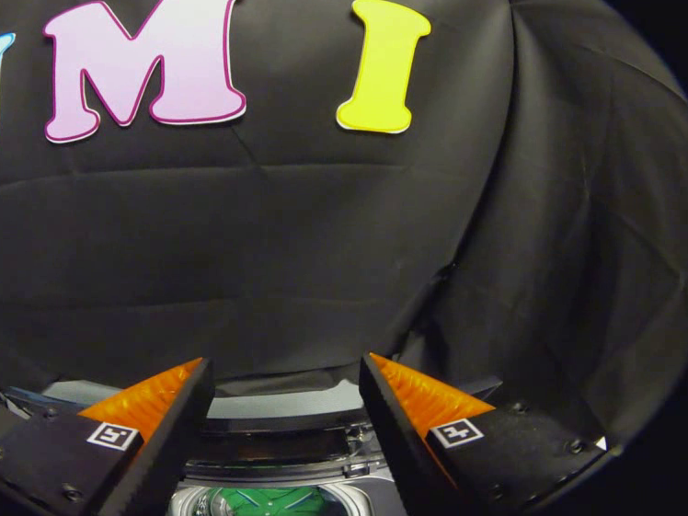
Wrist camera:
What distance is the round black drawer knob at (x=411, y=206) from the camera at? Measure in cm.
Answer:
I can't spot any round black drawer knob.
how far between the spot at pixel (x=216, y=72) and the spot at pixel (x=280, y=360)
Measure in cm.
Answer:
82.9 cm
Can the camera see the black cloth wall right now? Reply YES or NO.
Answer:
YES
